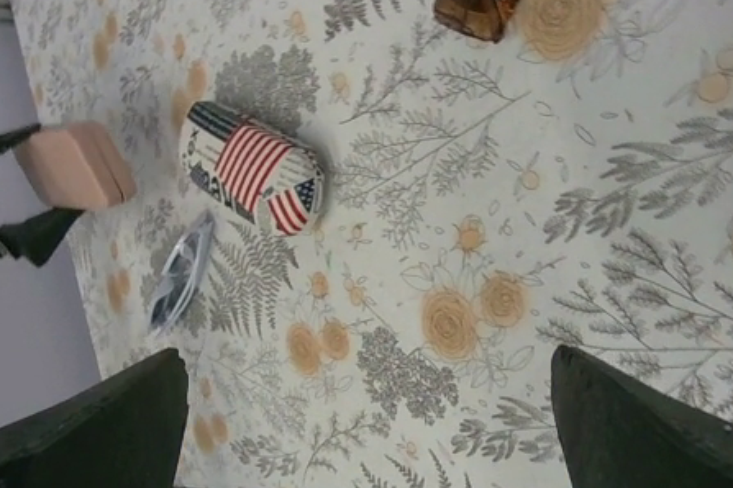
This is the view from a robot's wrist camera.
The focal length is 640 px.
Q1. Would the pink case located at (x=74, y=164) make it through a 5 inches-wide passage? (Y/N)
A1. Y

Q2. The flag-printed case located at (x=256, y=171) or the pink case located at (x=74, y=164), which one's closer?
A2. flag-printed case

